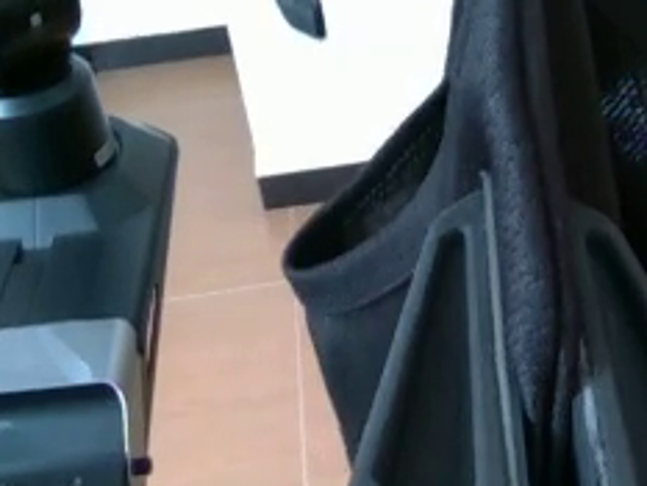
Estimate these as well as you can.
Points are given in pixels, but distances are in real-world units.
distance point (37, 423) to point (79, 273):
10.7 cm
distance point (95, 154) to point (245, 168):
155.5 cm
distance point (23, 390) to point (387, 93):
150.0 cm
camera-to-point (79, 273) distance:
56.8 cm
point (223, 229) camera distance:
199.8 cm
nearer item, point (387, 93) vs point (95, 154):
Point (95, 154)
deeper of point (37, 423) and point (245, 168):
Point (245, 168)
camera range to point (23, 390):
49.5 cm
